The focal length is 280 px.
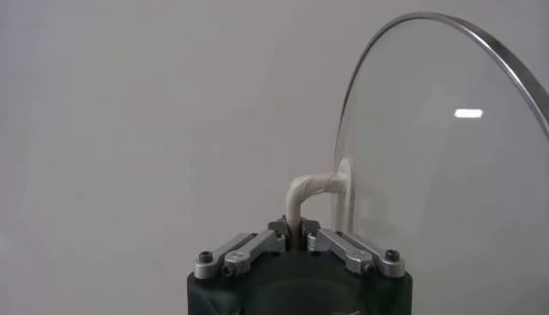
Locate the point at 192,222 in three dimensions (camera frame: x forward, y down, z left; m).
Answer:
(0.591, 0.133, 0.175)

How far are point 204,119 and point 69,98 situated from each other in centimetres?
32.5

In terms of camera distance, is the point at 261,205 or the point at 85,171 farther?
the point at 85,171

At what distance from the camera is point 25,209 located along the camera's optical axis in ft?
2.15

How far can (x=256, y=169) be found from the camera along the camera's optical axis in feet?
1.81

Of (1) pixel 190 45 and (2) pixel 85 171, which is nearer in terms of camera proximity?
(1) pixel 190 45

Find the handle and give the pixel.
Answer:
[302,193]

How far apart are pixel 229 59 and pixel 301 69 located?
0.14 meters

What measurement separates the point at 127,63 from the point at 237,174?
336 mm

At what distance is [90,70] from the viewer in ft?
2.01

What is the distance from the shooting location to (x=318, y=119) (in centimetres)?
52.0

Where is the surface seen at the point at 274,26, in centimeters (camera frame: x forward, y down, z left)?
(52.7, -24.9, 0.4)

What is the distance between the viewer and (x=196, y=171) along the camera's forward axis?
0.58 metres

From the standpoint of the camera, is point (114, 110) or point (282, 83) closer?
point (282, 83)

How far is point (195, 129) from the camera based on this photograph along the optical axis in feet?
1.89

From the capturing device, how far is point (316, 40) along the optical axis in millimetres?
512

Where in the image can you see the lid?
(447, 162)

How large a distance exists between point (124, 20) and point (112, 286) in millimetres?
591

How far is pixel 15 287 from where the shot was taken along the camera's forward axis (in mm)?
678
